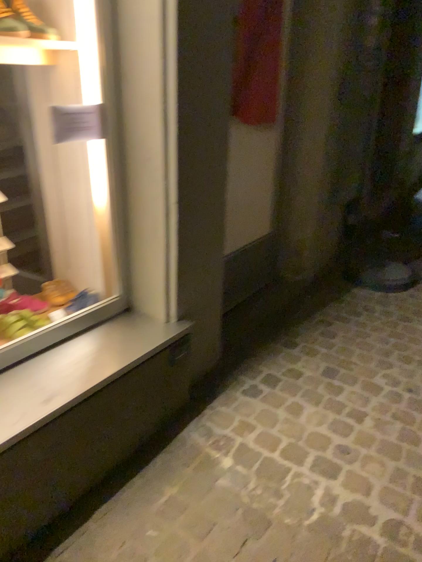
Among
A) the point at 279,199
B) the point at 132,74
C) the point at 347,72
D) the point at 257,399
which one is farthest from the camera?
the point at 279,199

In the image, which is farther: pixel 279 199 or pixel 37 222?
pixel 279 199

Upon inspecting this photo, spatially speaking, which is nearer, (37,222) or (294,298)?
(37,222)

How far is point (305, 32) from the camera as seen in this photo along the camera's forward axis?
2627 mm

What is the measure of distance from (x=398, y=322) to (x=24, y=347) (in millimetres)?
1964

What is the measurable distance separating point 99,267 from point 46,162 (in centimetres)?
51

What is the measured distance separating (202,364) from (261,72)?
1273 mm

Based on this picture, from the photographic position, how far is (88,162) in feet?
6.32

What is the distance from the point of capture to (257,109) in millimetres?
1834

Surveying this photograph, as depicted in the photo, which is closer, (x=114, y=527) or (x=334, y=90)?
(x=114, y=527)

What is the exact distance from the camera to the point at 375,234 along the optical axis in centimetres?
357

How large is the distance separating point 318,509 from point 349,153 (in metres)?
2.10

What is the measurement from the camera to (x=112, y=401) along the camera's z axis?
1590mm

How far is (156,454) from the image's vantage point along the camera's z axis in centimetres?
175

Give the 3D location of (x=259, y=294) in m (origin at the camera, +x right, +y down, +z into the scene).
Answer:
(0.32, 0.12, 2.97)

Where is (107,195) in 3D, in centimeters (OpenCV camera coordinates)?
(-40, -31, 183)

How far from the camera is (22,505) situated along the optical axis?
1.37 m

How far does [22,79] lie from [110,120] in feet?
1.63

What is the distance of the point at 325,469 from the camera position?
1.68m

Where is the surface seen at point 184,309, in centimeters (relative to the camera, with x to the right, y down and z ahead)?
(-11, 15, 196)

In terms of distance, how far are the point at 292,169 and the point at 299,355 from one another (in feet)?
3.88

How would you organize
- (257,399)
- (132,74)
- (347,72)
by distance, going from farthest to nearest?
(347,72) > (257,399) > (132,74)

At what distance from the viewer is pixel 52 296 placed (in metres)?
1.93
